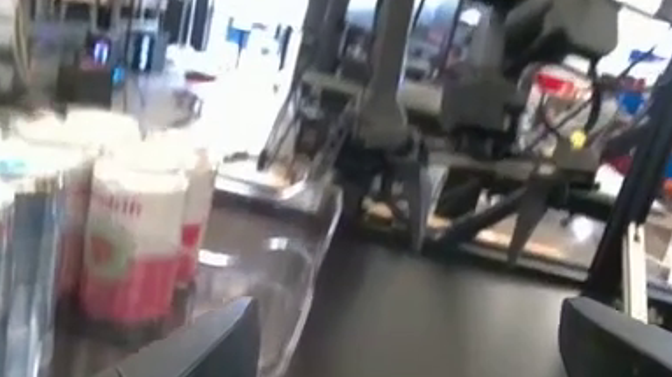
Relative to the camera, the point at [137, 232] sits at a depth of 0.39 m.
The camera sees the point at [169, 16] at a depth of 4.15 m.
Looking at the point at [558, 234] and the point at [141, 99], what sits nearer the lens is the point at [558, 234].
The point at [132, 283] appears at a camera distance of 0.41 m.
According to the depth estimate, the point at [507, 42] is 0.44 m from the camera.
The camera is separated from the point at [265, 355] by 0.41 m.
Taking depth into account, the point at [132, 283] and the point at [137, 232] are 0.04 m apart.
